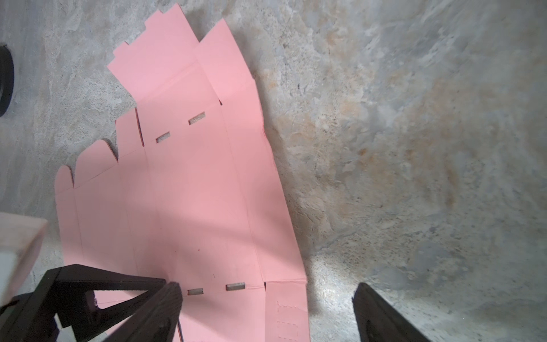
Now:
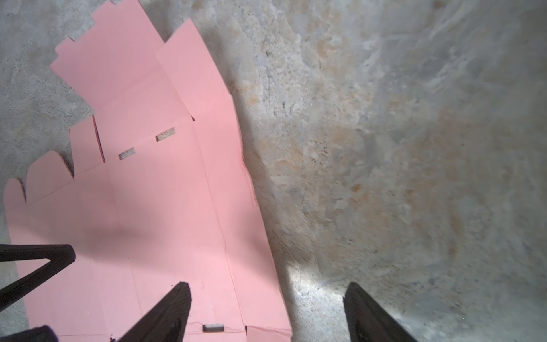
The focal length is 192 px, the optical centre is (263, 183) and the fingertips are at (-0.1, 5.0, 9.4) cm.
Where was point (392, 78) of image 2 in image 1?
[390, 57]
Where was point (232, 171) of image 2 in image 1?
[254, 144]
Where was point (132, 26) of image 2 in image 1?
[173, 30]
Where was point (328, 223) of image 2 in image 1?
[338, 184]
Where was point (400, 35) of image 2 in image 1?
[397, 22]
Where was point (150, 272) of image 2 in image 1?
[179, 241]
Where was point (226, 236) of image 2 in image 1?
[248, 202]
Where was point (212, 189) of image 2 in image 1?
[237, 162]
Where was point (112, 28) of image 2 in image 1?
[157, 33]
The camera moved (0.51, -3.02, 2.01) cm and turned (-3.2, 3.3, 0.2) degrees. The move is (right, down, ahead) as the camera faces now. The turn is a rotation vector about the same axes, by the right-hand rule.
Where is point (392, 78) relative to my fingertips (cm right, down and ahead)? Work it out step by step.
Same point in image 1: (390, 57)
Lens distortion: small, but non-square pixels can throw off triangulation
Depth by eye ≈ 10.5 cm
Right of the camera ≈ 7.0 cm
Down from the camera ≈ -5.4 cm
From the fingertips = (right, down, depth) - fingertips = (7.0, -5.4, 10.5) - (-0.1, 5.0, 9.4) = (7.1, -10.4, 1.1) cm
Between the fingers? no
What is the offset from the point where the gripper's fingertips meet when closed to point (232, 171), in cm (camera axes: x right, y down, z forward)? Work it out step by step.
Same point in image 1: (254, 144)
Lens distortion: small
Without the rotation = (254, 144) rotated by (3.2, -3.3, -0.2) degrees = (243, 133)
Parallax in y = 133 - 171 = -38 px
Pixels from centre = 133 - 183 = -50 px
Depth = (focal length * move down - pixels from centre * move ahead) / parallax = (192 * (-3.02) - (-50) * 2.01) / (-38) = (-579.84 - (-100.5)) / (-38) = -479.34 / (-38) = 12.6 cm
Right of the camera = (x - centre x) * depth / focal length = (232 - 263) * 12.6 / 192 = -2.0 cm
Down from the camera = (y - centre y) * depth / focal length = (171 - 183) * 12.6 / 192 = -0.8 cm
From the fingertips = (right, down, depth) - fingertips = (-2.0, -0.8, 12.6) - (-0.1, 5.0, 9.4) = (-1.9, -5.8, 3.2) cm
Between the fingers? no
